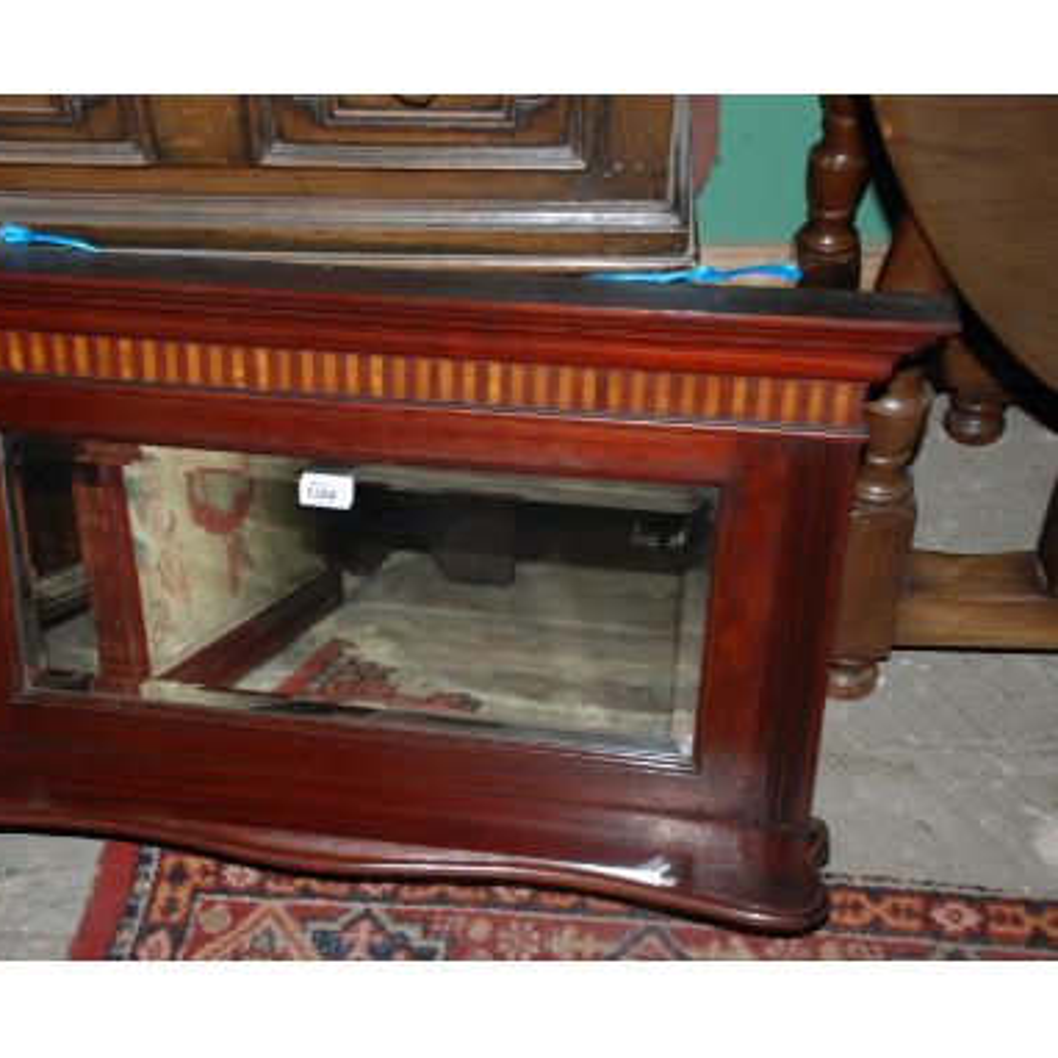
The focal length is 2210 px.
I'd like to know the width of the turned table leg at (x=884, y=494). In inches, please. 2.5 inches.
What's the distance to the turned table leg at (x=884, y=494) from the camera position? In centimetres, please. 245.3 centimetres.
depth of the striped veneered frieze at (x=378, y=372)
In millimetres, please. 2080 millimetres.
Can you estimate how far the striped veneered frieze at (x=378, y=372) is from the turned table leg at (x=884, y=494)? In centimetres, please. 67.9 centimetres.
